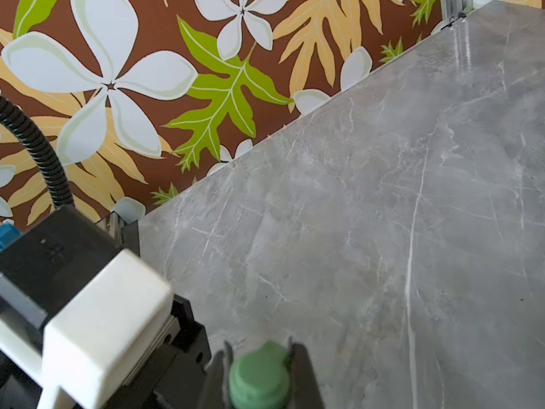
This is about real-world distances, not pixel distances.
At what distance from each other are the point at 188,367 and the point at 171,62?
1.568ft

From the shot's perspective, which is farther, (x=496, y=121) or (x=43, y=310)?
(x=496, y=121)

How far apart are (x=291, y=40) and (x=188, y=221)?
0.33m

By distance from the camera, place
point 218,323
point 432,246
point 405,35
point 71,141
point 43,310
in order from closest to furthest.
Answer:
point 43,310, point 432,246, point 218,323, point 71,141, point 405,35

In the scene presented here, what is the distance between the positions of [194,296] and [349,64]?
473 mm

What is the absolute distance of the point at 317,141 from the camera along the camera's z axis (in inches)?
21.70

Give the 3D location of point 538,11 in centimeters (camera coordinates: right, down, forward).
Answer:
(39.8, -27.4, 54.2)

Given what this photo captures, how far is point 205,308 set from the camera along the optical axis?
0.44 metres

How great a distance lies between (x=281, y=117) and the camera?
26.20 inches

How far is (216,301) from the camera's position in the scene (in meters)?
0.44

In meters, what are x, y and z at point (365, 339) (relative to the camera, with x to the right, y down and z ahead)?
(0.084, 0.113, 0.347)

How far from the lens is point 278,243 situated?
456 millimetres

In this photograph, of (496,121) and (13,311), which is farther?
(496,121)

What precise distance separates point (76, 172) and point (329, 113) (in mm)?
430

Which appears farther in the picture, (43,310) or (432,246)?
(432,246)

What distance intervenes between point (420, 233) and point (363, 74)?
39.4cm

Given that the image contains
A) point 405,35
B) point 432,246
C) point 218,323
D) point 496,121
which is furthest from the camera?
point 405,35

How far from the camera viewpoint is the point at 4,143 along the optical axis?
1.650 feet

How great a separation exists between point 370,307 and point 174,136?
1.341ft

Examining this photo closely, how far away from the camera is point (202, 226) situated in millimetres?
530

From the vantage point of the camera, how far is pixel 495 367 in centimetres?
30.0

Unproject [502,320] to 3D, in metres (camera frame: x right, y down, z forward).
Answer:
(0.187, 0.087, 0.318)

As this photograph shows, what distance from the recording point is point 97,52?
48.5 cm
